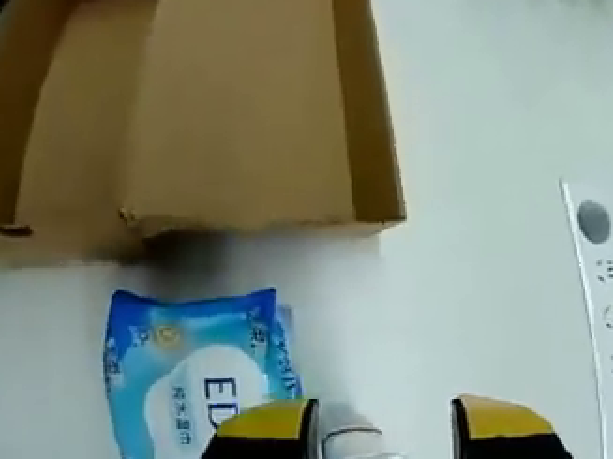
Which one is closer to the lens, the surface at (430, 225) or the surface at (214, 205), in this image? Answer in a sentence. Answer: Between the surface at (214, 205) and the surface at (430, 225), the nearer to the camera turns out to be the surface at (214, 205).
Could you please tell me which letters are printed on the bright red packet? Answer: The packet is actually blue and white rather than red, and the letters "ED" can be seen on it.
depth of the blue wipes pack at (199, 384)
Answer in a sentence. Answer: From the look of it, the blue wipes pack at (199, 384) is 203 mm from the camera.
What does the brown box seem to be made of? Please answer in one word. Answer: Cardboard
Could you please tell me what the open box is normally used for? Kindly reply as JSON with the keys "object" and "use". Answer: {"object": "open box", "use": "holding, storing or carrying items"}
